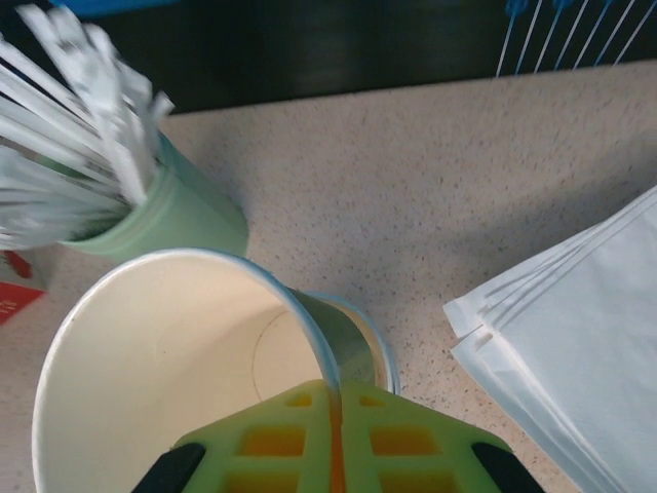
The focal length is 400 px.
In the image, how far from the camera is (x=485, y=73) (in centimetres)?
41.0

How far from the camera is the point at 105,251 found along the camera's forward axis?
27.7 cm

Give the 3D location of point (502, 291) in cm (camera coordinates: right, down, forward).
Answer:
(12.3, 2.9, 28.5)

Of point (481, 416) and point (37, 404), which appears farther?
point (481, 416)

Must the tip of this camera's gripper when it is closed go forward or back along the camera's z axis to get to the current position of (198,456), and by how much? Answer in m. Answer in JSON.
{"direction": "back", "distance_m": 0.033}

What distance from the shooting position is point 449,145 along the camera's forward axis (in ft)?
1.32

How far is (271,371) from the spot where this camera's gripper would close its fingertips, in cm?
11.1

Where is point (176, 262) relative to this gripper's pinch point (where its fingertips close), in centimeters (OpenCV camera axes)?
(-4.3, -3.1, 1.5)

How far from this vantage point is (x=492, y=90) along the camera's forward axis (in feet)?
1.34

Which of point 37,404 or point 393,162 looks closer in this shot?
point 37,404

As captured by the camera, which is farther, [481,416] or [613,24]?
[613,24]

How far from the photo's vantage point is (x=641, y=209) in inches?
11.52

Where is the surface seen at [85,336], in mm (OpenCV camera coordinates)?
(-70, 24, 114)

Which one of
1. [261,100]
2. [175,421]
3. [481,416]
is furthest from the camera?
[261,100]

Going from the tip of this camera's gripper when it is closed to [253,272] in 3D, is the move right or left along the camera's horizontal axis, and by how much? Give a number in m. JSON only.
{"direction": "left", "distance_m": 0.019}

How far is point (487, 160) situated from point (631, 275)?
0.16 meters

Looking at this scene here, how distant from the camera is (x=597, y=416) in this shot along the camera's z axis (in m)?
0.27

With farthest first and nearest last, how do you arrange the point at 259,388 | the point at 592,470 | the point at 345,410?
the point at 592,470 > the point at 259,388 > the point at 345,410

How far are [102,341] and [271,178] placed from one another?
0.33 m

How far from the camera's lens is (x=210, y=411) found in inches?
6.39

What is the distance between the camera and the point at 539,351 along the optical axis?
0.895 ft

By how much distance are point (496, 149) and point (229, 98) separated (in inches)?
11.52

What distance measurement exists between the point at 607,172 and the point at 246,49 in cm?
35.7

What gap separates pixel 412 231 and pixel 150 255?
30.6 cm

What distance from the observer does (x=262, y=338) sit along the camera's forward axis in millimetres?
199

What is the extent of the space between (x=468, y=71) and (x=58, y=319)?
0.51 meters

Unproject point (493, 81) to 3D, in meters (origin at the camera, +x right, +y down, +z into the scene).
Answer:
(0.169, -0.174, 0.412)
